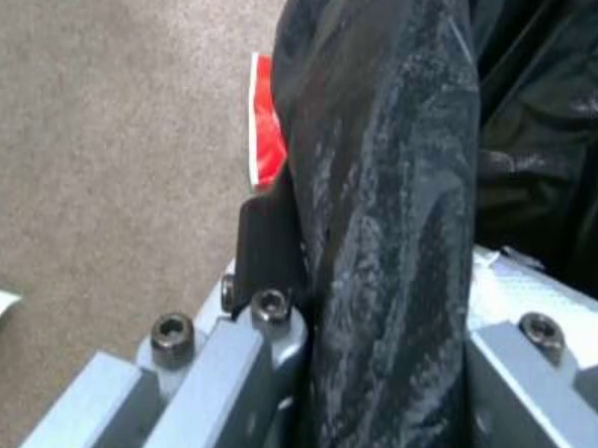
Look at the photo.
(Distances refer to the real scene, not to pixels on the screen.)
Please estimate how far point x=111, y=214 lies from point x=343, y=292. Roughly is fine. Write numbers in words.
forty-five centimetres
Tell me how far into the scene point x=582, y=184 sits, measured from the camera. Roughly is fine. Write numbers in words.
twenty-one centimetres
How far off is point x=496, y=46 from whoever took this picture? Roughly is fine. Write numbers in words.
seventeen centimetres
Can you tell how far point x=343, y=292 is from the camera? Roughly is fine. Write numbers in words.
nine centimetres
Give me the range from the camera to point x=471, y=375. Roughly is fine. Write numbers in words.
nine centimetres
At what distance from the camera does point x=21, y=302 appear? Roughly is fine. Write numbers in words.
forty-two centimetres
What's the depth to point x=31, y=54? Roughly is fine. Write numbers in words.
fifty-two centimetres
